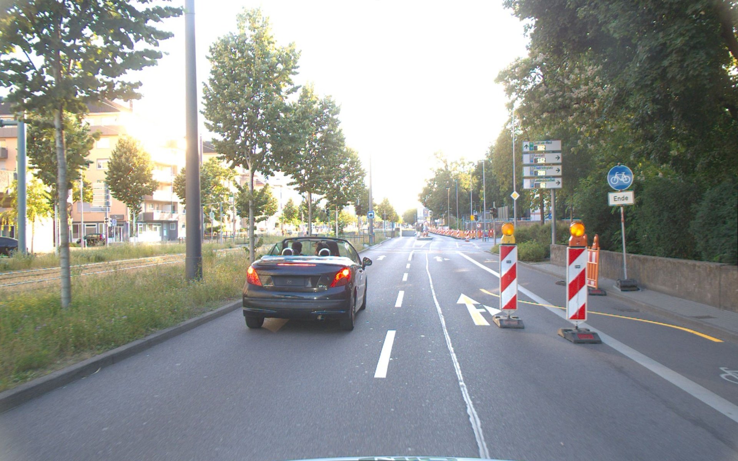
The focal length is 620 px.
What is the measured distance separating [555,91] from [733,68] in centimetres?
700

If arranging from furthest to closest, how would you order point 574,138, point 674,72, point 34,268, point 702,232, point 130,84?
1. point 574,138
2. point 34,268
3. point 702,232
4. point 674,72
5. point 130,84

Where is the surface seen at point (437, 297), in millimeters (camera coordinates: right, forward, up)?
(1403, 13917, -1516)

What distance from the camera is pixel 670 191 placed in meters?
17.1

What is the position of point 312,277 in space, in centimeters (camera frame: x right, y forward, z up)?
(-88, 876, -68)

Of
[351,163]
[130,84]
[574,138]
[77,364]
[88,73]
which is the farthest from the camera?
[351,163]

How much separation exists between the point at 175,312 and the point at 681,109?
1225 cm

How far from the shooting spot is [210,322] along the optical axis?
32.5ft

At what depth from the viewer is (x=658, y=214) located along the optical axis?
58.3 ft

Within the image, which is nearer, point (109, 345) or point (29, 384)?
point (29, 384)

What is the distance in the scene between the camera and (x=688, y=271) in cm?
1294

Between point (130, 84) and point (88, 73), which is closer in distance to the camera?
point (88, 73)

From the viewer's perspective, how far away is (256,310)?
8.75m

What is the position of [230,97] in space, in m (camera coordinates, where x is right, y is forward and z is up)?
(-4.06, 17.45, 3.45)

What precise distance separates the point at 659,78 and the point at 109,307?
10506mm

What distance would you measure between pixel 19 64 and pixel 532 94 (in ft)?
66.1

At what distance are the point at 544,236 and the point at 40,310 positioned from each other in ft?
85.6

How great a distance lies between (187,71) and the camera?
532 inches

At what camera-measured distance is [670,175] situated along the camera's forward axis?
69.1 ft

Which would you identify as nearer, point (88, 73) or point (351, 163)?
point (88, 73)

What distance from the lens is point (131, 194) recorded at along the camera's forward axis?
38143 millimetres

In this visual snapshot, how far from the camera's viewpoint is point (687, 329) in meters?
9.84

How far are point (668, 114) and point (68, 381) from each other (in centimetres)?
1509
